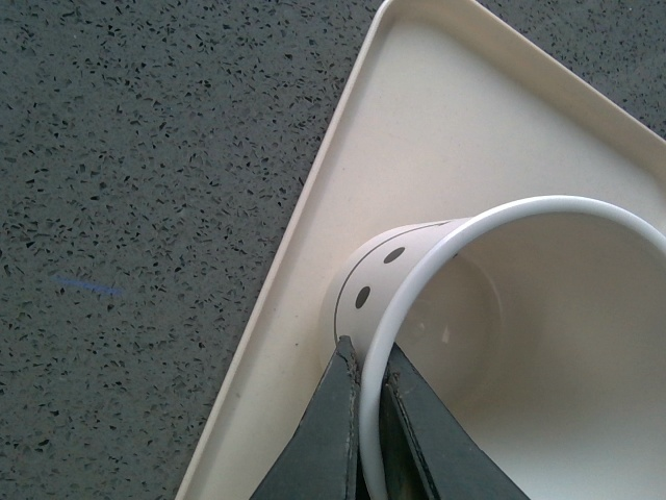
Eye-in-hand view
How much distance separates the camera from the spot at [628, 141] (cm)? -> 23.7 centimeters
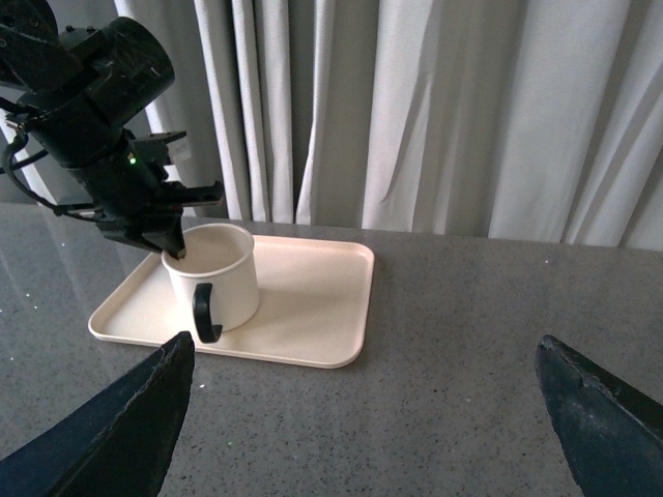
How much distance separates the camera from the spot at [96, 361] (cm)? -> 42.6 centimeters
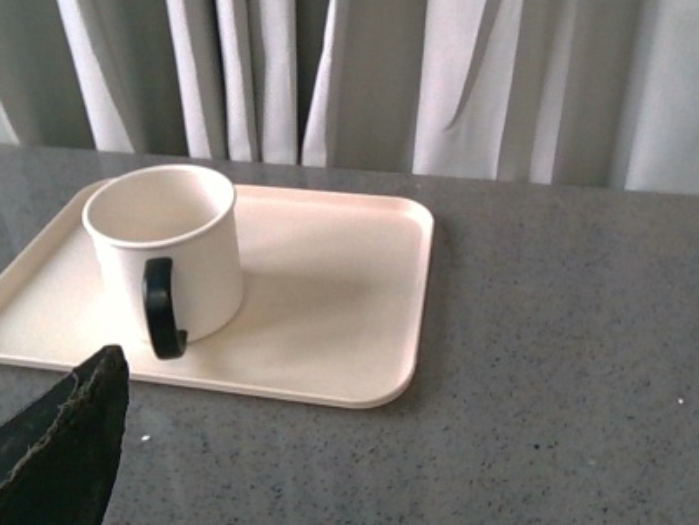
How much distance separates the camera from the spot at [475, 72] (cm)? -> 55.0 centimeters
